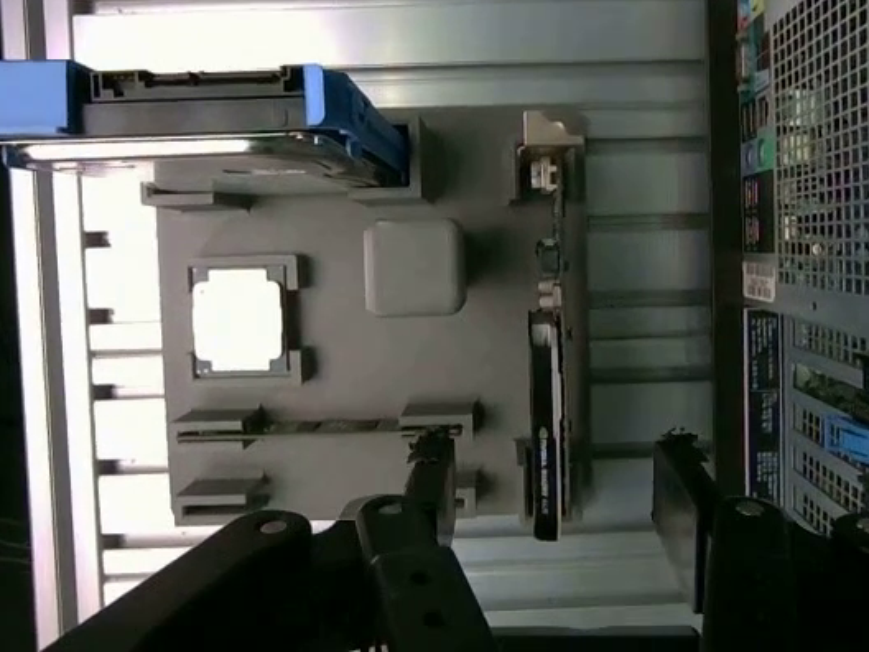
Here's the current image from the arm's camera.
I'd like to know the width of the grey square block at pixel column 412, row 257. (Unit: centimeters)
3 cm
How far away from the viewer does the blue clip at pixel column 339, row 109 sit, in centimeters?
18 cm
